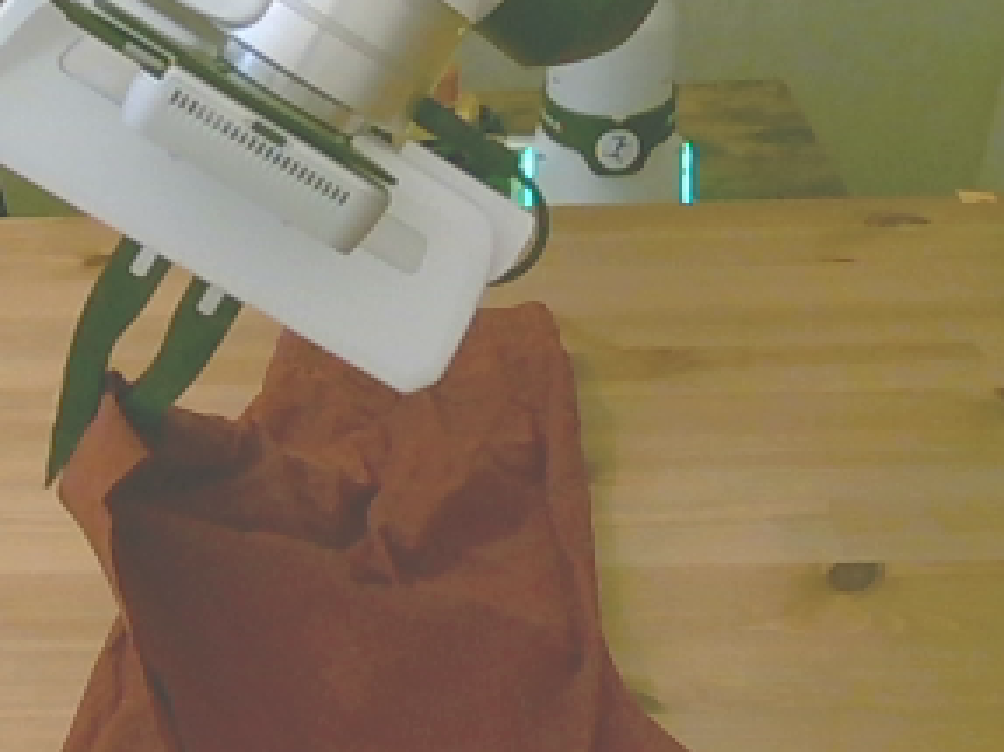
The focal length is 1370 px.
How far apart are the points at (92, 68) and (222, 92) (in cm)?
4.6
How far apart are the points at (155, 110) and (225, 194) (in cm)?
3.7
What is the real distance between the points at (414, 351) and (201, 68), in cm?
12.5
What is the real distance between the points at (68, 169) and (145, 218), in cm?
3.1
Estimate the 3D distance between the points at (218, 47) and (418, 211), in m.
0.09
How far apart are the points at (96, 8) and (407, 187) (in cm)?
12.1
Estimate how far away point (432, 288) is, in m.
0.49
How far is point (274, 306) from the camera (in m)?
0.49
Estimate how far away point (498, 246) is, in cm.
50.4
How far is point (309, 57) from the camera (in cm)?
44.4
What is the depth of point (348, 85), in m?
0.45
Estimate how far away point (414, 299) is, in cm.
49.2
